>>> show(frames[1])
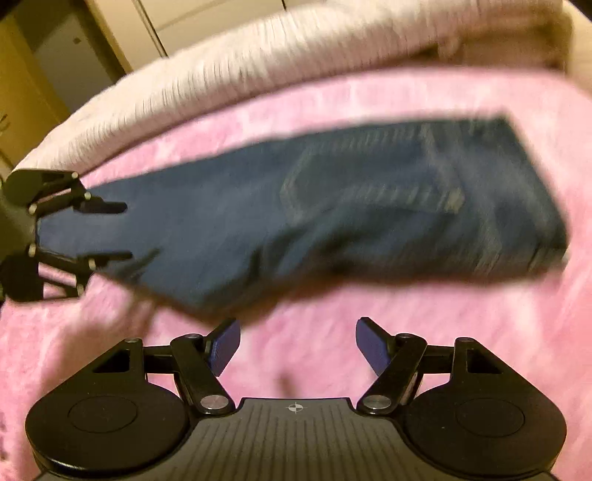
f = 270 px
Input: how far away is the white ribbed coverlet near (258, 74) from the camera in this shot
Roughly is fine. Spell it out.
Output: forty-four centimetres
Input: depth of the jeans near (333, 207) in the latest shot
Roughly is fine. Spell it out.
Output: twenty-two centimetres
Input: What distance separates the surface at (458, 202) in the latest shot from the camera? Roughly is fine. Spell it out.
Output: nineteen centimetres
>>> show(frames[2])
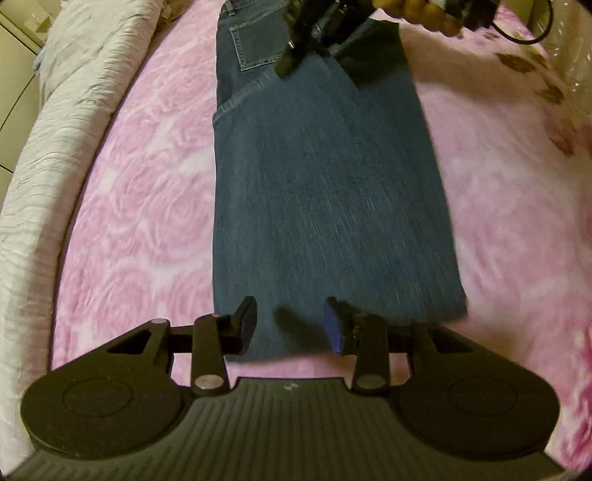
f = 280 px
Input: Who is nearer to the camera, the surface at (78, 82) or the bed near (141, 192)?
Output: the bed near (141, 192)
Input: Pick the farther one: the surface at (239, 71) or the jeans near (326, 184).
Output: the surface at (239, 71)
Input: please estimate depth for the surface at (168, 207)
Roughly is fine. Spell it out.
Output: thirty-two centimetres
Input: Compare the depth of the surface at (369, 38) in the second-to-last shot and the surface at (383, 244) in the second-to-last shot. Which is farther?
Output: the surface at (369, 38) in the second-to-last shot
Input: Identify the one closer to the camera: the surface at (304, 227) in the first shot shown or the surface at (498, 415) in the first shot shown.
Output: the surface at (498, 415) in the first shot shown
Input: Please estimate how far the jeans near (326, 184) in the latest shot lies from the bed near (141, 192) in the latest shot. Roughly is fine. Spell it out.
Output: twenty-eight centimetres
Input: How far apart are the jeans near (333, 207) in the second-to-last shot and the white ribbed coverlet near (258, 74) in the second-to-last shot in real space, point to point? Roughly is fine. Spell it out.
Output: thirty-nine centimetres
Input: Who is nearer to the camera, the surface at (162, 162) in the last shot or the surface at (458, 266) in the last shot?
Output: the surface at (458, 266) in the last shot
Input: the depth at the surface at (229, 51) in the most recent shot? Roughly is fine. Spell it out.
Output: thirty-nine centimetres
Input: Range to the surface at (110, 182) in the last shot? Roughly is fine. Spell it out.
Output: forty centimetres
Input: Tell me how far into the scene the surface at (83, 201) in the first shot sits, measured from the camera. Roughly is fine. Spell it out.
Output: twenty centimetres
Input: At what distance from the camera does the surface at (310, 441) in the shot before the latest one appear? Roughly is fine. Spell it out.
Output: five centimetres
